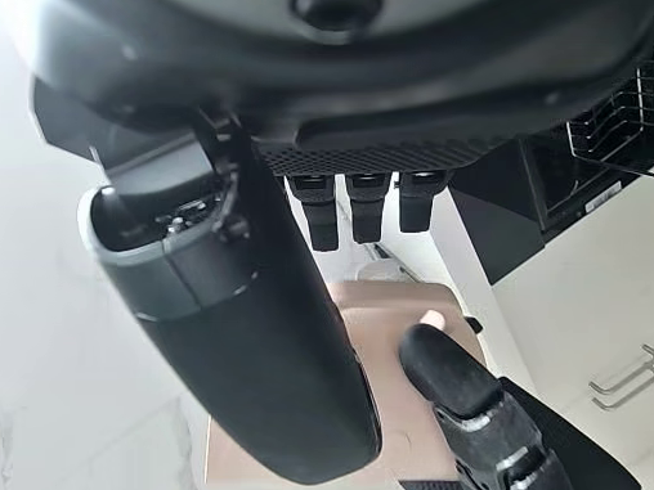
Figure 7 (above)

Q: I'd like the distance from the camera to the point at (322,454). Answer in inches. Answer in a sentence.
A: That's 3.3 inches.
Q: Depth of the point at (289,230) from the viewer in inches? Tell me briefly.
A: Maybe 2.6 inches.
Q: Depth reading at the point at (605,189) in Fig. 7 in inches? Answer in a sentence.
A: The depth is 20.0 inches.
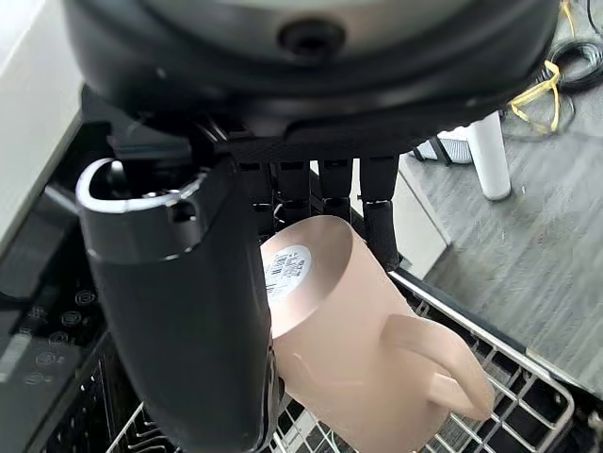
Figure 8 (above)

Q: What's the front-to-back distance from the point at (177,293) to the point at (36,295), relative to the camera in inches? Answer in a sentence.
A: The point at (36,295) is 6.4 inches farther back.
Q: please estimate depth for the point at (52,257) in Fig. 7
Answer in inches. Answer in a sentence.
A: It's about 29.6 inches away.
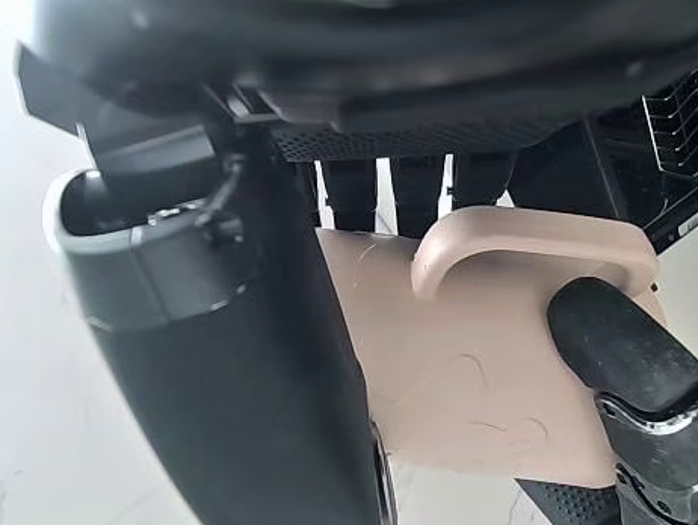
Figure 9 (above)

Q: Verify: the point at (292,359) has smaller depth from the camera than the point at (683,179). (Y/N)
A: Y.
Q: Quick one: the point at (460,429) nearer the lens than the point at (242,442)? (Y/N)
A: N.
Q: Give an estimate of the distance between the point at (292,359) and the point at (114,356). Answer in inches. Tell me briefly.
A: Best guess: 0.9 inches.
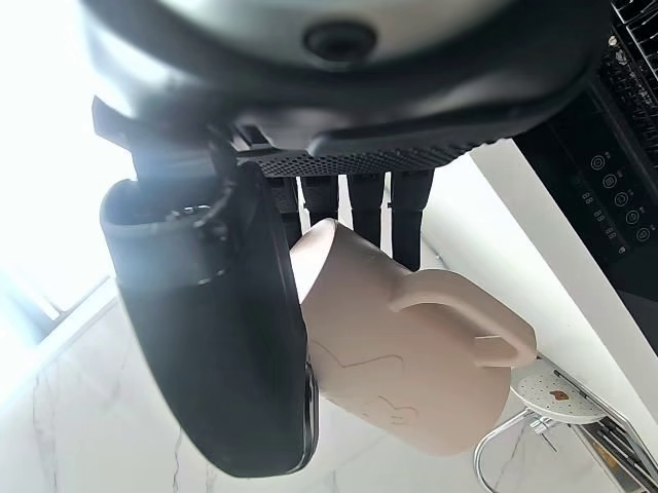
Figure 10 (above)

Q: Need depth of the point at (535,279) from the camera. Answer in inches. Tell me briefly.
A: Around 13.4 inches.
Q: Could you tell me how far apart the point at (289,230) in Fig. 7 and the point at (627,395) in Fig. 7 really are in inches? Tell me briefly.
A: Around 35.2 inches.
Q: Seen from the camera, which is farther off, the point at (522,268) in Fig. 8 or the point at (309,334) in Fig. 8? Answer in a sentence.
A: The farther one is the point at (522,268) in Fig. 8.
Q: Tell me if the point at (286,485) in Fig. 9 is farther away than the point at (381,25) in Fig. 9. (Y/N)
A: Y.
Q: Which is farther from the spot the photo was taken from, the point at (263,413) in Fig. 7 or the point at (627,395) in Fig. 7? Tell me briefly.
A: Looks like the point at (627,395) in Fig. 7.
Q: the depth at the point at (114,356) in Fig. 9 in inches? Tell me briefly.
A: Maybe 2.4 inches.
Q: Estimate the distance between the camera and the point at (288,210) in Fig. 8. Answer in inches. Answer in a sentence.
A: The depth is 5.9 inches.
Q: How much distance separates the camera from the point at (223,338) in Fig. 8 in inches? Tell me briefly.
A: Roughly 2.4 inches.
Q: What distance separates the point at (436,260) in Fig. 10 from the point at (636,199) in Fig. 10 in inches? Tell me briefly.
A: Just about 18.4 inches.
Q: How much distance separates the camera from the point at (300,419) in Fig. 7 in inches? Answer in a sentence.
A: I'd estimate 3.0 inches.
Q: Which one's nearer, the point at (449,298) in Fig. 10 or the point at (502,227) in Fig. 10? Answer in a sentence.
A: The point at (449,298) in Fig. 10 is nearer.
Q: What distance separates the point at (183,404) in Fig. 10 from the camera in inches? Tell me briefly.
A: Maybe 2.5 inches.
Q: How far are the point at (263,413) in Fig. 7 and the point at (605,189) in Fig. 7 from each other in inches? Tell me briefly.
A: Estimated: 22.8 inches.
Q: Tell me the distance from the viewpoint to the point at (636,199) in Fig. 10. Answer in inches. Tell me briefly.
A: 12.3 inches or so.
